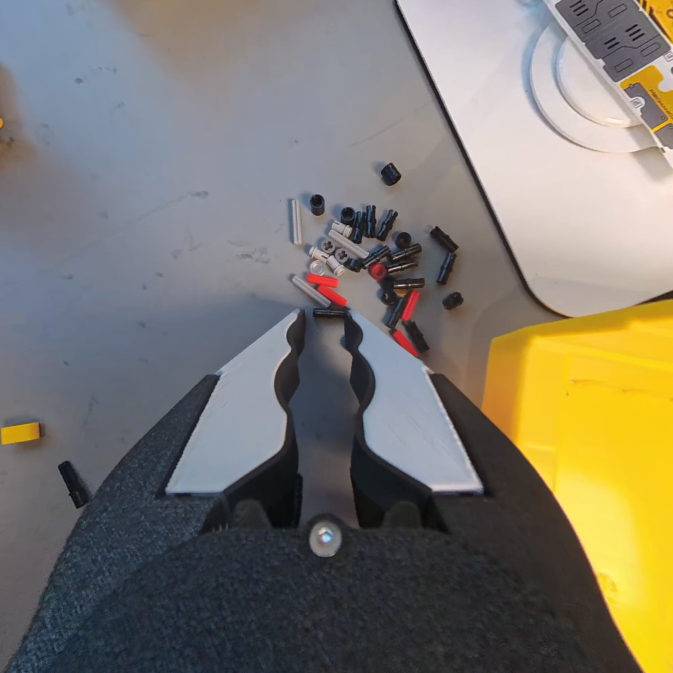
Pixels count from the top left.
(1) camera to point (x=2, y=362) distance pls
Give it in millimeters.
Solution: 152 mm
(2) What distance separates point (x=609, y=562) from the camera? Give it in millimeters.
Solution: 138 mm
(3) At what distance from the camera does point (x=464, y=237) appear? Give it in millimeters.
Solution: 161 mm
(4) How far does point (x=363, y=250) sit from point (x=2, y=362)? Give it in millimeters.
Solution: 196 mm
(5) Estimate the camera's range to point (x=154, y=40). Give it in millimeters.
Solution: 173 mm
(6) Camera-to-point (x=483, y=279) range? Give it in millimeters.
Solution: 159 mm
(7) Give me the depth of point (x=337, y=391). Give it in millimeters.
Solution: 152 mm
